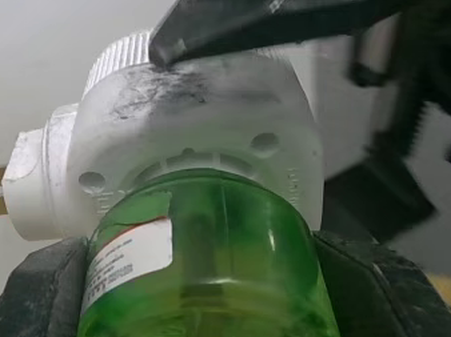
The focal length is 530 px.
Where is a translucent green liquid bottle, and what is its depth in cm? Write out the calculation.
Location: (207, 328)
Edge pixels: (84, 300), (328, 300)
Size in pixels = 328 - 84 = 244 px
Actual size: about 3.6 cm
Distance = focal length * actual size / size in pixels = 530 * 3.6 / 244 = 7.8 cm
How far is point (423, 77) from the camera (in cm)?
12.3
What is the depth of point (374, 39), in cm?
12.9
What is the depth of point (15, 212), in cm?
11.2
